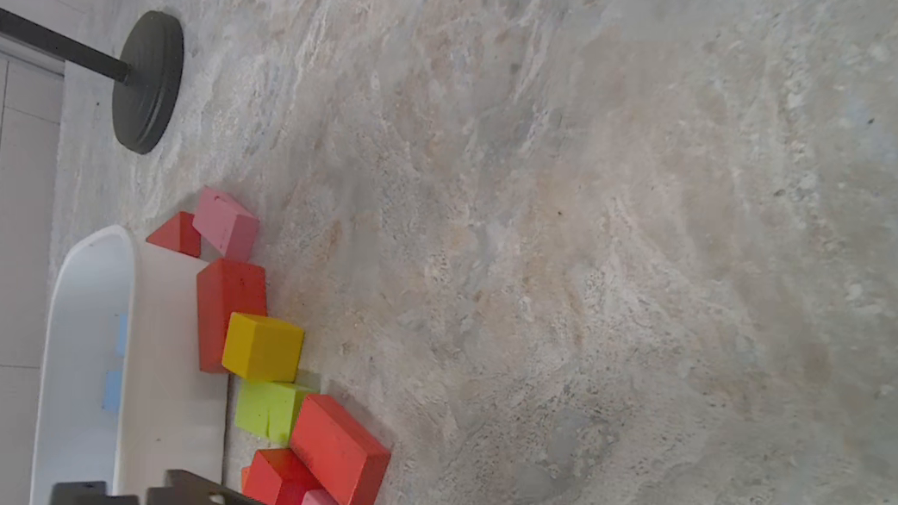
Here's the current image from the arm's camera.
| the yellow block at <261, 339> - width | 1.6 inches |
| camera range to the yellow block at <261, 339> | 12.6 inches |
